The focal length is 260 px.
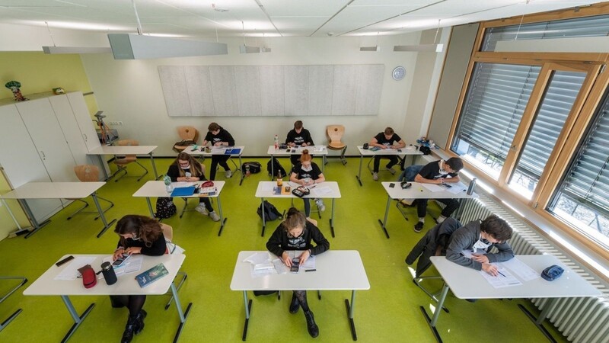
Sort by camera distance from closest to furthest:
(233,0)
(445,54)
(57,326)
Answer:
(233,0)
(57,326)
(445,54)

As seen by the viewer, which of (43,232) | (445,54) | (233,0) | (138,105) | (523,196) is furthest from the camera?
(138,105)

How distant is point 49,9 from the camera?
2.36m

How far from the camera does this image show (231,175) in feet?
21.9

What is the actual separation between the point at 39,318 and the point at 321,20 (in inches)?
196

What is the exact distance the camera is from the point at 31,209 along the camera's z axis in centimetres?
470

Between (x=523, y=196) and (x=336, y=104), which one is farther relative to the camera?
(x=336, y=104)

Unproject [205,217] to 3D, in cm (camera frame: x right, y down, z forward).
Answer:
(-195, 91, 509)

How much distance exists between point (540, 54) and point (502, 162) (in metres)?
1.72

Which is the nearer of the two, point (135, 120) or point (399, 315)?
point (399, 315)

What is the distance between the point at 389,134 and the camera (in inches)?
247

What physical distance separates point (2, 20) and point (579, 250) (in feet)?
25.0

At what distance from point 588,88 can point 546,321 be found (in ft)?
9.53

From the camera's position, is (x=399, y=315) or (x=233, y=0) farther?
(x=399, y=315)

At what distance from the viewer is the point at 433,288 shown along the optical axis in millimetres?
3648

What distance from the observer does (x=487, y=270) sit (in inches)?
108

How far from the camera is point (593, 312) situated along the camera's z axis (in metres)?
2.66

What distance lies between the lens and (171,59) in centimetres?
655

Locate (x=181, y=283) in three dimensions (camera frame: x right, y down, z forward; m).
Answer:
(-1.71, 1.56, 3.58)

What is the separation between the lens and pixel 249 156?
771cm

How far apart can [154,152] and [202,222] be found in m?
3.93

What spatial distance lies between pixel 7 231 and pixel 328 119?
7.00 metres

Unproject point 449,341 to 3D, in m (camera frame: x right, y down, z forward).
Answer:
(1.69, 1.97, 3.00)
